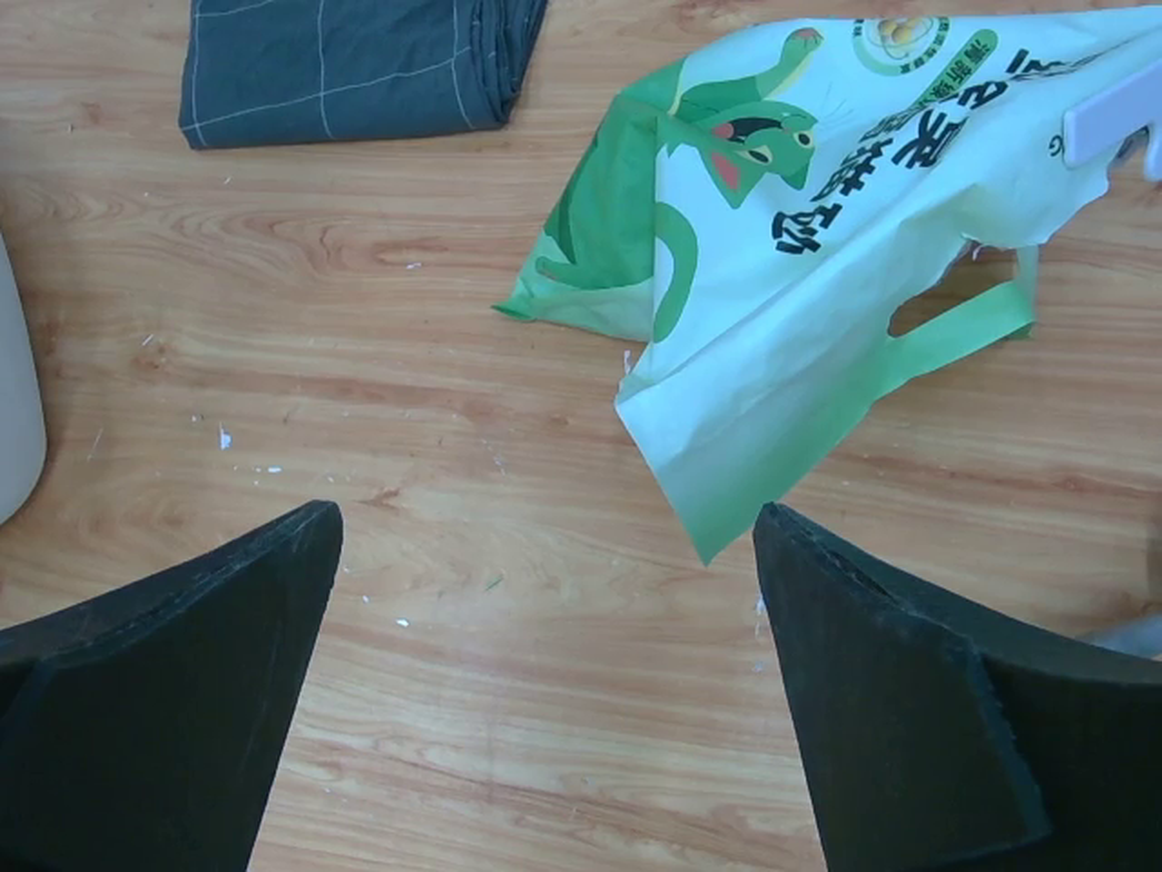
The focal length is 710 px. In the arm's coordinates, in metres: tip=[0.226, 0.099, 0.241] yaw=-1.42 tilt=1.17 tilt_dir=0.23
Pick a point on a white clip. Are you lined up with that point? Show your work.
White clip: at (1115, 113)
Where the gripper would land, going straight down: (636, 596)
Gap right in the picture ≈ 0.176 m
Gap up in the picture ≈ 0.145 m
Picture right, in the arm's axes = (cos(yaw), sin(yaw)) = (cos(-1.42), sin(-1.42)) = (0.150, -0.989)
Picture up, in the arm's axes = (-sin(yaw), cos(yaw)) = (0.989, 0.150)
Move = gap right × picture right + gap up × picture up = 0.176 × (0.150, -0.989) + 0.145 × (0.989, 0.150) = (0.170, -0.152) m
New position = tip + move = (0.226, 0.099) + (0.170, -0.152) = (0.396, -0.053) m
Length of the move = √(0.170² + (-0.152)²) = 0.228 m
Lined up (within 0.02 m)? 0.228 ≥ 0.02, so no
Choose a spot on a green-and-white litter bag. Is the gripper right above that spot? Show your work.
Green-and-white litter bag: at (796, 177)
Where the gripper would land, going straight down: (636, 596)
Gap right in the picture ≈ 0.080 m
Gap up in the picture ≈ 0.166 m
Picture right, in the arm's axes = (cos(yaw), sin(yaw)) = (cos(-1.42), sin(-1.42)) = (0.150, -0.989)
Picture up, in the arm's axes = (-sin(yaw), cos(yaw)) = (0.989, 0.150)
Move = gap right × picture right + gap up × picture up = 0.080 × (0.150, -0.989) + 0.166 × (0.989, 0.150) = (0.176, -0.054) m
New position = tip + move = (0.226, 0.099) + (0.176, -0.054) = (0.402, 0.045) m
Length of the move = √(0.176² + (-0.054)²) = 0.184 m
Lined up (within 0.02 m)? 0.184 ≥ 0.02, so no
